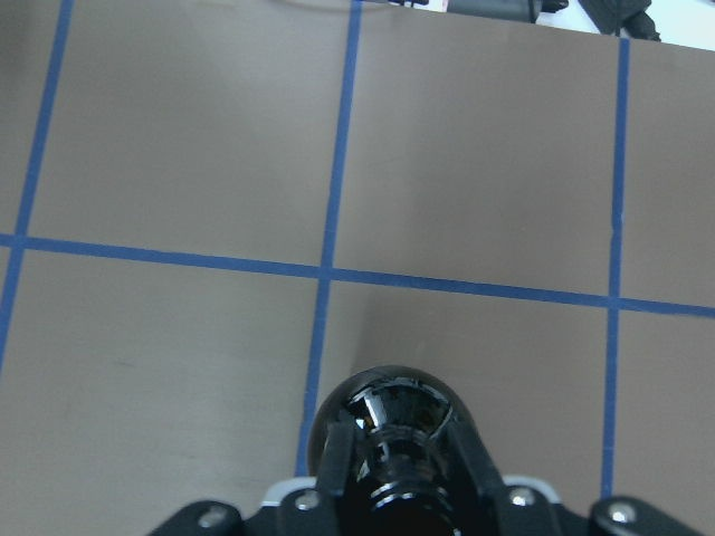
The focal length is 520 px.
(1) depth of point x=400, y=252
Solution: 42.2 cm.
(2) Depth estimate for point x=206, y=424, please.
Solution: 39.5 cm.
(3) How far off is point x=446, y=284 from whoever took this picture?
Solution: 42.1 cm.
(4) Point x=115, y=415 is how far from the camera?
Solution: 39.1 cm.
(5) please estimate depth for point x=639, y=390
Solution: 42.2 cm.
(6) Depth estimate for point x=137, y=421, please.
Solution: 39.1 cm.
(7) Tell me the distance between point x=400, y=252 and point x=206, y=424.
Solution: 20.2 cm.
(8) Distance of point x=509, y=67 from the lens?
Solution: 44.8 cm.
